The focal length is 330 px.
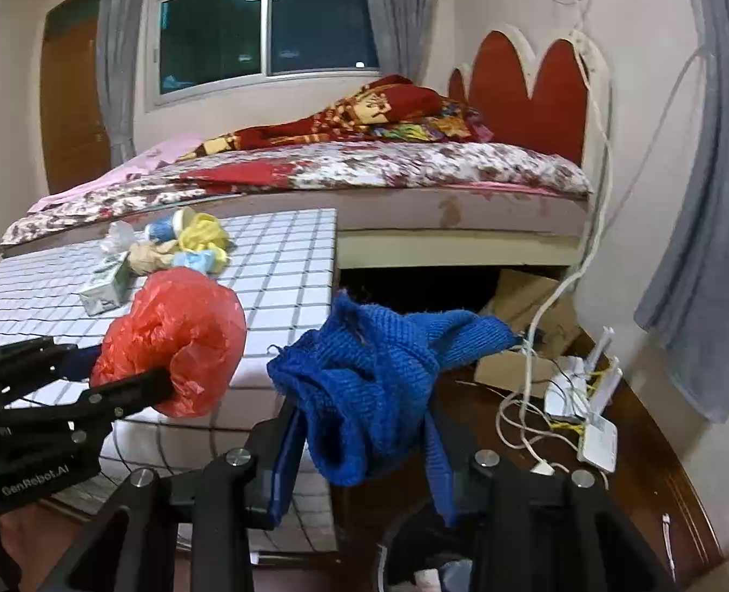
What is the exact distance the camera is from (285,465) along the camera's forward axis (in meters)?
0.08

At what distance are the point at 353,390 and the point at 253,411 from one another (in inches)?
5.78

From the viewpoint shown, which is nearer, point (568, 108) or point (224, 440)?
point (224, 440)

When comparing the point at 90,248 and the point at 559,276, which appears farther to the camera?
the point at 559,276

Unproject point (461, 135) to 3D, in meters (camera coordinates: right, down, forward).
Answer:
(0.424, -0.699, 1.291)

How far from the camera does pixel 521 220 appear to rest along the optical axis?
77.0cm

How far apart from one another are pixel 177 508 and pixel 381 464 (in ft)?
0.20

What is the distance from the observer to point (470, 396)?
0.79m

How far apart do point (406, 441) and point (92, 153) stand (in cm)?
278.3

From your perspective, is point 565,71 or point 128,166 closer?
point 565,71

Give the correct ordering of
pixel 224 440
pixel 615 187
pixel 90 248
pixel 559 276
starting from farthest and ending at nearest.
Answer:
1. pixel 559 276
2. pixel 615 187
3. pixel 90 248
4. pixel 224 440

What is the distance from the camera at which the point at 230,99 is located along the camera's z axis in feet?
5.80

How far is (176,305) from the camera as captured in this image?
14.4cm

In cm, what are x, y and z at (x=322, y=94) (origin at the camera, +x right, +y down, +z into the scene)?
(-25.9, -128.6, 183.0)

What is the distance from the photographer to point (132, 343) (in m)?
0.13

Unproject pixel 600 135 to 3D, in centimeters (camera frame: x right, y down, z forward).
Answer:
(64.6, -44.4, 66.3)

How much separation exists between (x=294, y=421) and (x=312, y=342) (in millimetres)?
29

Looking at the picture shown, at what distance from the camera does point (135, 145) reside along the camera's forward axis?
1766mm

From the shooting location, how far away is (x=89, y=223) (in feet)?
2.13

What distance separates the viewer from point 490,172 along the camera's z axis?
734 millimetres

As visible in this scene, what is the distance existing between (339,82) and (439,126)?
3.081 feet

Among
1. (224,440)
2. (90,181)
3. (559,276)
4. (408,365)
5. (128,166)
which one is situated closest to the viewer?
(408,365)

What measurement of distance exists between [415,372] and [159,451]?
8.24 inches
